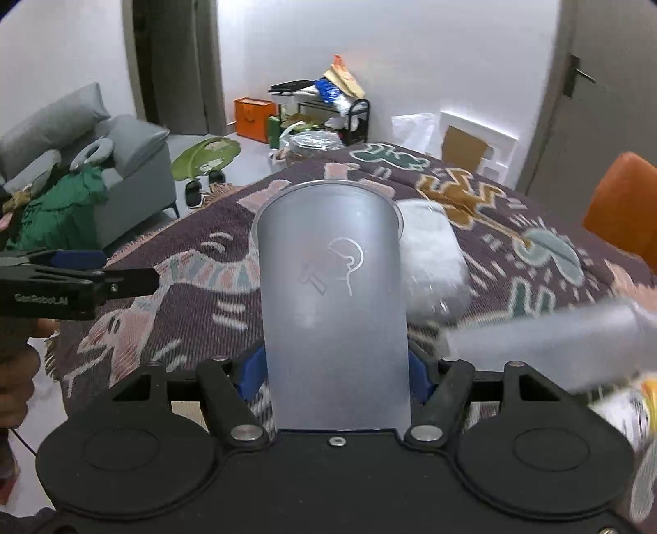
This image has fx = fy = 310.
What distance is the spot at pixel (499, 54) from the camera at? 1.076 m
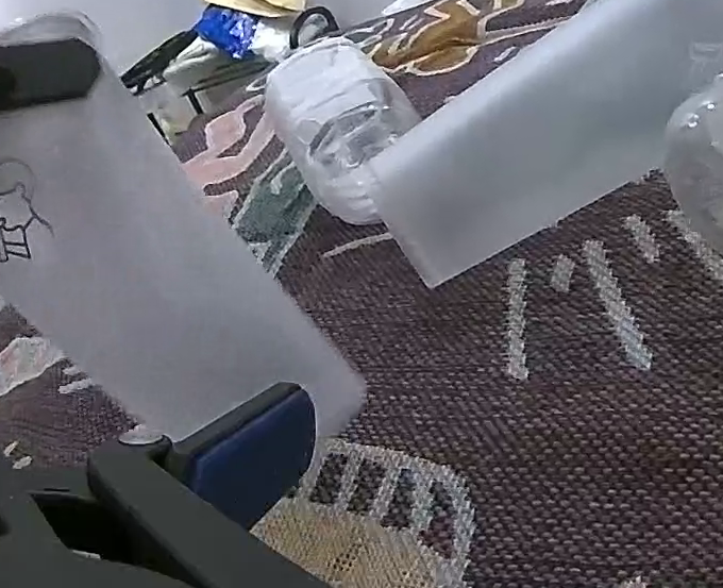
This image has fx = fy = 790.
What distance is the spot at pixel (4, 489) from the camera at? 0.084 m
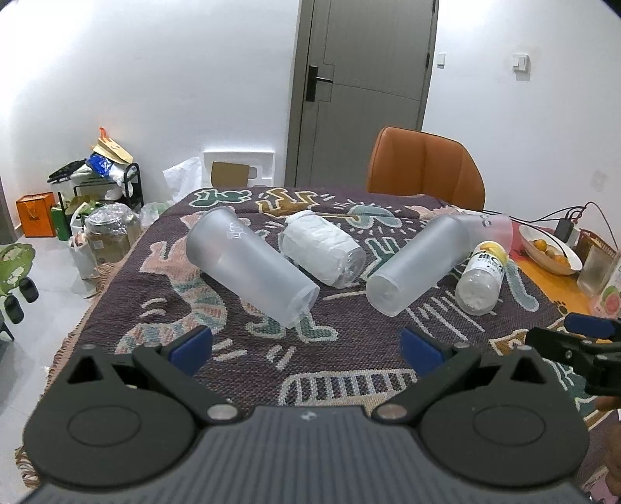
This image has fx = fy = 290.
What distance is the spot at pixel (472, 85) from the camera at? 1.132 m
